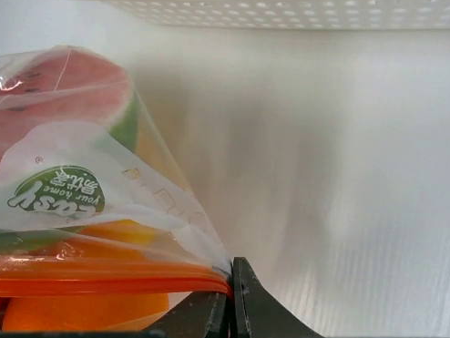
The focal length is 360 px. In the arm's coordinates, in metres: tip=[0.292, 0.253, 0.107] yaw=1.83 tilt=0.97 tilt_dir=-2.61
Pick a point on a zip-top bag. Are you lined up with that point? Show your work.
Zip-top bag: pixel (50, 190)
Going straight down, the gripper lands at: (232, 264)
Error right in the image ~ -0.065 m
Error up in the image ~ 0.030 m
Image right, in the arm's axes = (cos(yaw), sin(yaw)) = (cos(1.83), sin(1.83)) = (-0.256, 0.967)
Image up, in the arm's axes = (-sin(yaw), cos(yaw)) = (-0.967, -0.256)
Move = error right * image right + error up * image up = -0.065 * (-0.256, 0.967) + 0.030 * (-0.967, -0.256) = (-0.012, -0.071) m
Goal = tip + move = (0.292, 0.253) + (-0.012, -0.071) = (0.280, 0.182) m
Length of the move = sqrt((-0.012)**2 + (-0.071)**2) = 0.072 m
Lined up (within 0.02 m)? 0.072 >= 0.02, so no
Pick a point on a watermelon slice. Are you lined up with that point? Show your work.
Watermelon slice: pixel (32, 113)
Going straight down, the gripper lands at: (232, 264)
Error right in the image ~ -0.094 m
Error up in the image ~ 0.070 m
Image right, in the arm's axes = (cos(yaw), sin(yaw)) = (cos(1.83), sin(1.83)) = (-0.256, 0.967)
Image up, in the arm's axes = (-sin(yaw), cos(yaw)) = (-0.967, -0.256)
Move = error right * image right + error up * image up = -0.094 * (-0.256, 0.967) + 0.070 * (-0.967, -0.256) = (-0.044, -0.109) m
Goal = tip + move = (0.292, 0.253) + (-0.044, -0.109) = (0.248, 0.144) m
Length of the move = sqrt((-0.044)**2 + (-0.109)**2) = 0.118 m
Lined up (within 0.02 m)? 0.118 >= 0.02, so no
